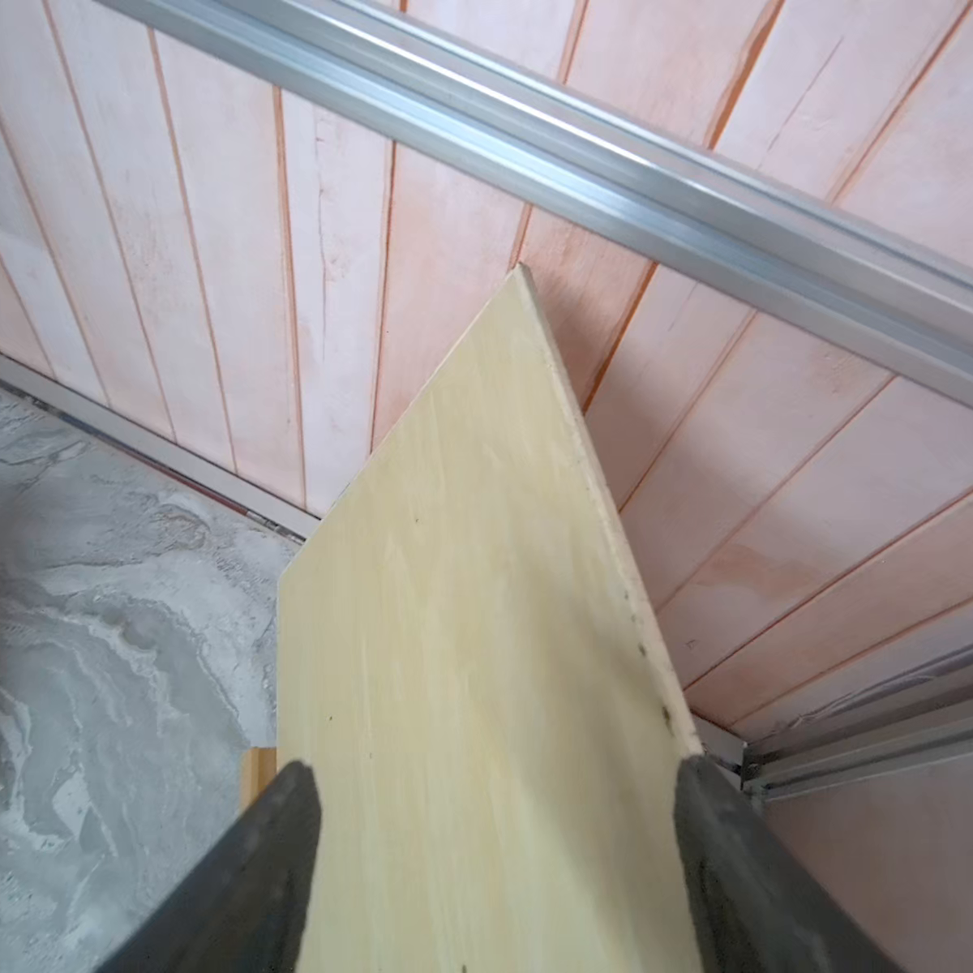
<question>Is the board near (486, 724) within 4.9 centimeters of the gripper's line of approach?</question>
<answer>No</answer>
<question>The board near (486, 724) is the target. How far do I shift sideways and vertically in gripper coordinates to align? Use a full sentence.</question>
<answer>To line the gripper up with the board near (486, 724) in its own frame, it should move 0.3 inches to the left and 3.0 inches down.</answer>
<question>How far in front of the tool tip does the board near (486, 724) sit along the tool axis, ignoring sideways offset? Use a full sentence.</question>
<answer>The along-axis distance from the fingertips to the board near (486, 724) works out to 3.1 inches.</answer>
